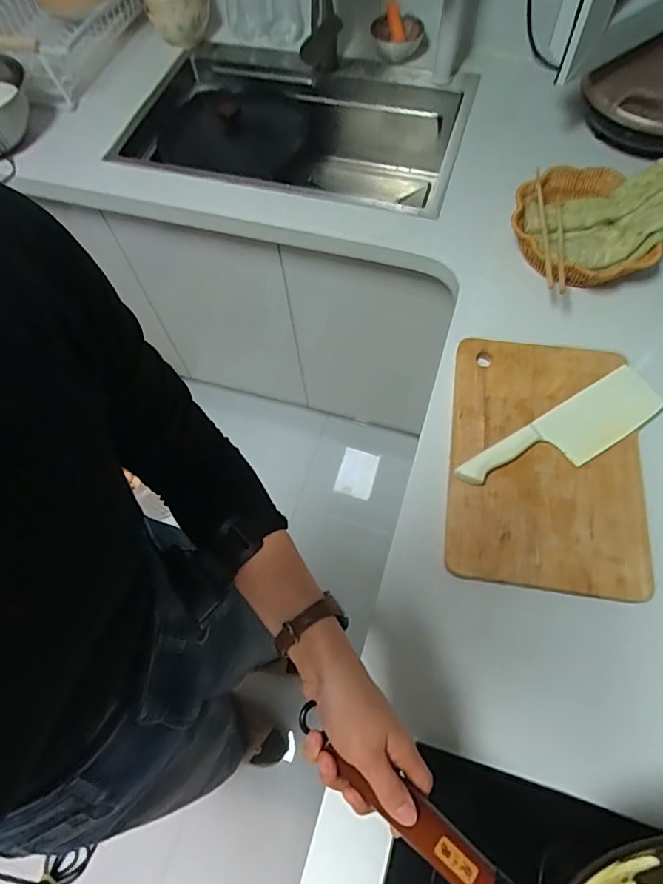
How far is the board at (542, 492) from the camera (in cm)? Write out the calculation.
Opposite edges: (547, 345), (549, 591)
Actual size ≈ 33.2 cm
Size in the image = √((549 - 547)² + (591 - 345)²) = 246 px
Focal length ≈ 510 px
Depth = focal length · actual size / size in the image = 510 · 33.2 / 246 = 68.8 cm
